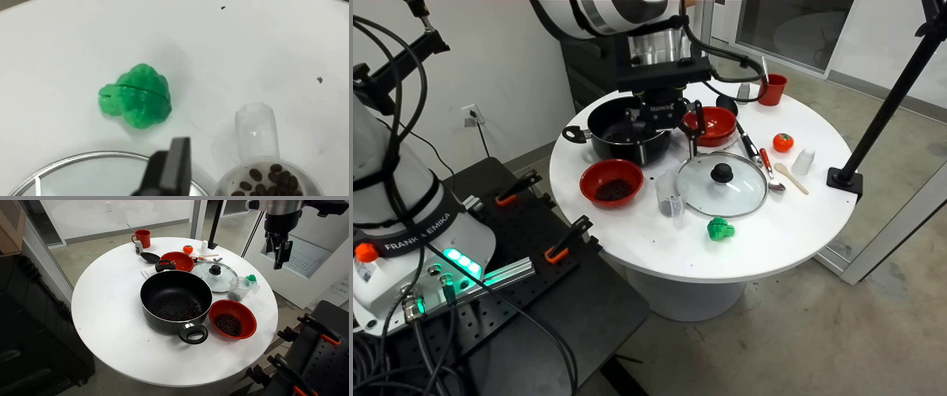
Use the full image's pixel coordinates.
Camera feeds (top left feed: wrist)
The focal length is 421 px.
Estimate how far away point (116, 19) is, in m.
0.397
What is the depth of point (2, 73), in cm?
40.4
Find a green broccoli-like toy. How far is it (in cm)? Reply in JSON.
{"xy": [142, 97], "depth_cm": 33.4}
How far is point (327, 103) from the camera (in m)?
0.371
